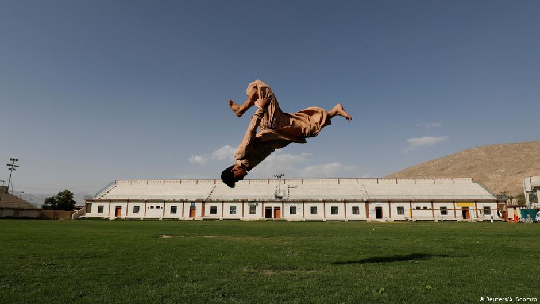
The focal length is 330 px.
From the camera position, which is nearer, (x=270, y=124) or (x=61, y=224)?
(x=270, y=124)

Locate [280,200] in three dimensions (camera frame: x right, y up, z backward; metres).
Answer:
(1.97, -9.47, -63.84)

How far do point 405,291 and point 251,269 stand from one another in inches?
184

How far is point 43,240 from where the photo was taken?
696 inches

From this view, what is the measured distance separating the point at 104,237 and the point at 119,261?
1066 cm

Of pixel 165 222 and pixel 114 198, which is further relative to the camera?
pixel 114 198

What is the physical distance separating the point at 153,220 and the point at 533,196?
67.4 m

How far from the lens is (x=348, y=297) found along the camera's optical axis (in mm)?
7004

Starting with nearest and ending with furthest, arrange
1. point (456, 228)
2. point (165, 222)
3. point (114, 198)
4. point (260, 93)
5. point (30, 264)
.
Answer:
point (260, 93), point (30, 264), point (456, 228), point (165, 222), point (114, 198)

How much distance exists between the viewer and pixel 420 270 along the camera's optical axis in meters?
9.89

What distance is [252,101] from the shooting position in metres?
6.66

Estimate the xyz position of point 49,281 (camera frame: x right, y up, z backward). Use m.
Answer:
(-5.66, -3.32, -8.35)

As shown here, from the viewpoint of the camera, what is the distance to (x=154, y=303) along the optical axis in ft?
21.9

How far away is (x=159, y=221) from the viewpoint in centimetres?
5319

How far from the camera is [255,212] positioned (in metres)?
63.9

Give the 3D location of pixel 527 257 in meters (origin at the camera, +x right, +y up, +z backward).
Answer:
(9.76, -3.98, -12.32)

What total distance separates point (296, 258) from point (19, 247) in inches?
486

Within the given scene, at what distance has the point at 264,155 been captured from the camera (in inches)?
253

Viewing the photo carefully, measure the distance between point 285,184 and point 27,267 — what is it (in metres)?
63.4

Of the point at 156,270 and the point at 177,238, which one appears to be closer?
the point at 156,270

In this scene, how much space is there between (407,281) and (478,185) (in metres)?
69.4

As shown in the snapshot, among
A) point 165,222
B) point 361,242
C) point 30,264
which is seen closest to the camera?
point 30,264

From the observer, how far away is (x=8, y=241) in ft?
55.5
